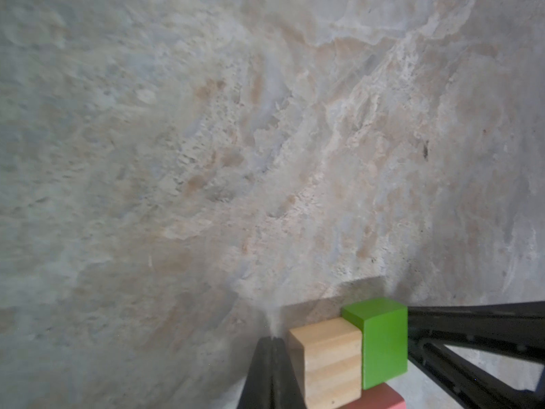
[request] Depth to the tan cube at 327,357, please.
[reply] 93 millimeters.
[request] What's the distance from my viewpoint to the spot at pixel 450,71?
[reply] 154 millimeters.
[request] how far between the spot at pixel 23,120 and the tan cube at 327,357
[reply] 130 millimeters.
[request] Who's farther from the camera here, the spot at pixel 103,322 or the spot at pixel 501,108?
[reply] The spot at pixel 501,108.
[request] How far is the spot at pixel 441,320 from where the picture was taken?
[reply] 107 millimeters.
